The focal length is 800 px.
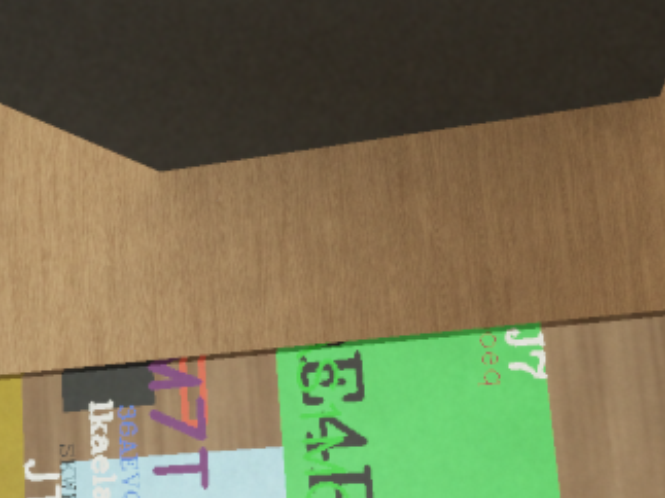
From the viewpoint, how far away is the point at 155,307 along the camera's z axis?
1146 mm

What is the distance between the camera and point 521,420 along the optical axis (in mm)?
246

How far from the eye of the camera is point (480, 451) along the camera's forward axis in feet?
0.81

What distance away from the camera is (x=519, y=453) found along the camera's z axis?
0.803 feet

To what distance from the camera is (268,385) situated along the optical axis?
0.888ft

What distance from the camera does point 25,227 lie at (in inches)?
48.10

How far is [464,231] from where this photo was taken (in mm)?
1033

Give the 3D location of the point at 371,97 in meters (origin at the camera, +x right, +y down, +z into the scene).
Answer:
(0.046, -0.172, 0.911)

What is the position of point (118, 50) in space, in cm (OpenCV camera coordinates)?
(-19.2, -17.9, 73.6)

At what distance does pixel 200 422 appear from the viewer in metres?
0.28

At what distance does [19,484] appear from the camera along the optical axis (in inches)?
11.54
